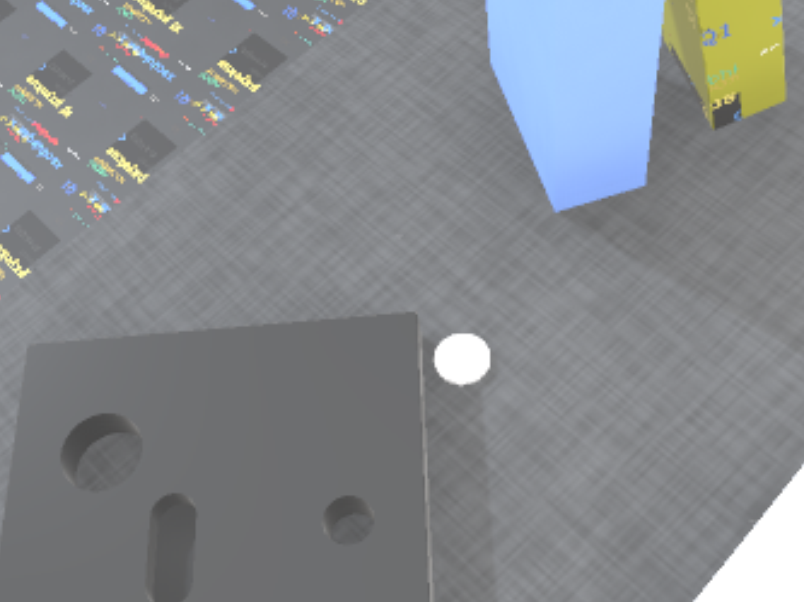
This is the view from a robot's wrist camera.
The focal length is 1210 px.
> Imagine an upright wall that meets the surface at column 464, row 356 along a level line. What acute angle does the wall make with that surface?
90°
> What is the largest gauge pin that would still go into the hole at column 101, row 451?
3 centimeters
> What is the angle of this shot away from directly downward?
32°
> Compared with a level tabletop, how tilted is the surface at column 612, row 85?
90°
